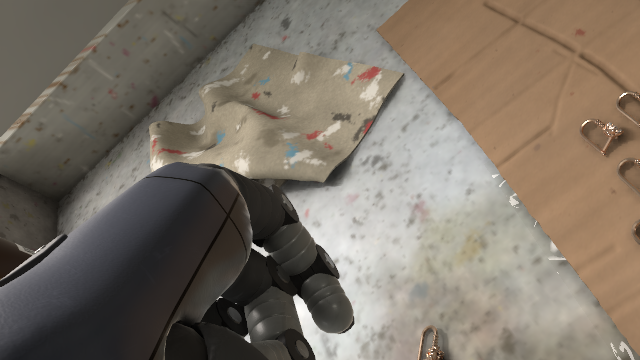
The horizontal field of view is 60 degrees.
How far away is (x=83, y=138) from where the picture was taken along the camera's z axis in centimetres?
48.4

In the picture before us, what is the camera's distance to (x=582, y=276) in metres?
0.20

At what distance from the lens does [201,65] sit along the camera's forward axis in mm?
469

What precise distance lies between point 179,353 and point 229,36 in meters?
0.40

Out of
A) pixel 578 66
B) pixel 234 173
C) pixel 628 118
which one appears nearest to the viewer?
pixel 234 173

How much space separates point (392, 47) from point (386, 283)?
0.467ft

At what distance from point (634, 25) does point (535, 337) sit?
0.446 ft

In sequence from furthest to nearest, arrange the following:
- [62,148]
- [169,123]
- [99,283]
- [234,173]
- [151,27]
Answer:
[62,148]
[151,27]
[169,123]
[234,173]
[99,283]

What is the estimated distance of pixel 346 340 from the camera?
249mm

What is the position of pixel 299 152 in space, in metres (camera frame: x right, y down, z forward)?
(-0.011, -0.015, 0.311)

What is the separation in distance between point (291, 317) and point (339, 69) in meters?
0.21

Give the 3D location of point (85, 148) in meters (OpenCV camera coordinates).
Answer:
(-0.207, -0.028, 0.491)

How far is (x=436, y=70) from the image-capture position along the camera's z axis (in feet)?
0.95

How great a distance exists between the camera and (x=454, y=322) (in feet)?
0.73

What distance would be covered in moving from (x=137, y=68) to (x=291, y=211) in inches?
12.72

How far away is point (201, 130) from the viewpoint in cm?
41.1

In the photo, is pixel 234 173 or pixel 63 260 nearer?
pixel 63 260

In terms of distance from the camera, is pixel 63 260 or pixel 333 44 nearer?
pixel 63 260

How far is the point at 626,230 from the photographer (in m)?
0.20

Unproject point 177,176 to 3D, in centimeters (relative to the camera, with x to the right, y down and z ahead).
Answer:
(-3.3, -0.1, 13.0)

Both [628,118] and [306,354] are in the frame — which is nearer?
[306,354]

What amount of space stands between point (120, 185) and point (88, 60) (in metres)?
0.10

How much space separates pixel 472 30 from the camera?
0.29 meters
